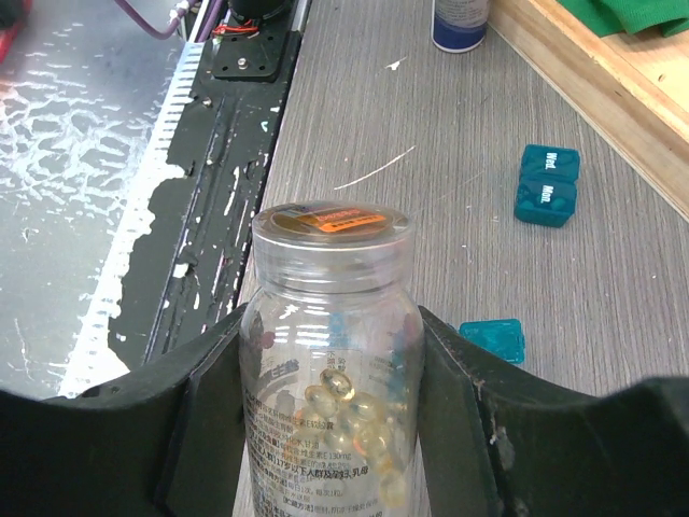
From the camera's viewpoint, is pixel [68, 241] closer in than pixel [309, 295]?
No
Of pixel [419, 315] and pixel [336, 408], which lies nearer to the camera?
pixel [336, 408]
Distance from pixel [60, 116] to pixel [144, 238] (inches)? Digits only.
7.8
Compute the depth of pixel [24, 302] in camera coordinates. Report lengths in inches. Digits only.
14.4
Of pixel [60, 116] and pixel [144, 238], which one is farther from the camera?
pixel [60, 116]
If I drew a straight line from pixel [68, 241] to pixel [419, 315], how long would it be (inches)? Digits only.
15.0
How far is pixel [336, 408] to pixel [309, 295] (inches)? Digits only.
1.0
